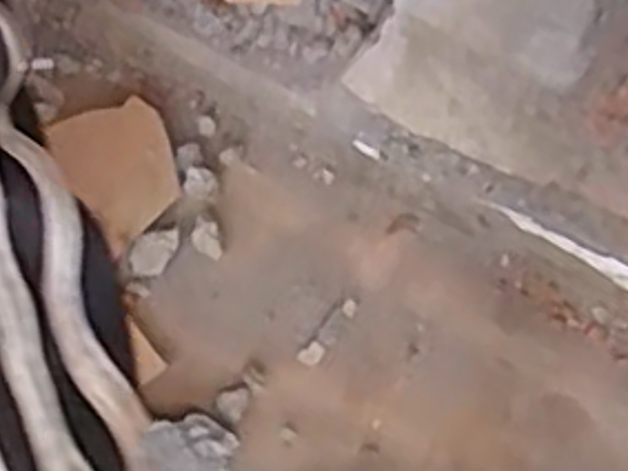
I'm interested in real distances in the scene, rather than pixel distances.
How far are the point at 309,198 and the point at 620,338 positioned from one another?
254mm

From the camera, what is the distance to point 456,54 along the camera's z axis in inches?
34.57

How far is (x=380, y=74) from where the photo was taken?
3.099 ft

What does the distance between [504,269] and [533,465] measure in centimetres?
14.9

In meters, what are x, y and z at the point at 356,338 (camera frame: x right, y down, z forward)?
(0.030, 0.075, 0.930)

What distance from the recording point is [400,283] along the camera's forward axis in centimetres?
95.4

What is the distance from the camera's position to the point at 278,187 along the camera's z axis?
3.223ft

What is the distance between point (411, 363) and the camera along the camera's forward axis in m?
0.930

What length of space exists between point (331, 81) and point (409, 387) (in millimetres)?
241

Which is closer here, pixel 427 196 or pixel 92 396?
pixel 92 396

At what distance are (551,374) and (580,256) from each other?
0.090 metres

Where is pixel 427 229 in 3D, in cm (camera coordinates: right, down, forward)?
(8.6, -0.4, 97.4)

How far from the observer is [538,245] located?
0.951 meters

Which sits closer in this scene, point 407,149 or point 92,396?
point 92,396

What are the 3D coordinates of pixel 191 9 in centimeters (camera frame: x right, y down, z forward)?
(-9.6, -17.8, 98.5)

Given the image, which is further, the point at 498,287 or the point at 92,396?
the point at 498,287

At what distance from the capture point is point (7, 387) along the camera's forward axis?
302mm

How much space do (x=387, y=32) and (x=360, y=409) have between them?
0.887 feet

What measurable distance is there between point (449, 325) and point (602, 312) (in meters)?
0.114

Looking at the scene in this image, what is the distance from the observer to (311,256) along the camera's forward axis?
0.960 metres

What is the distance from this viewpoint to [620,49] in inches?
34.27
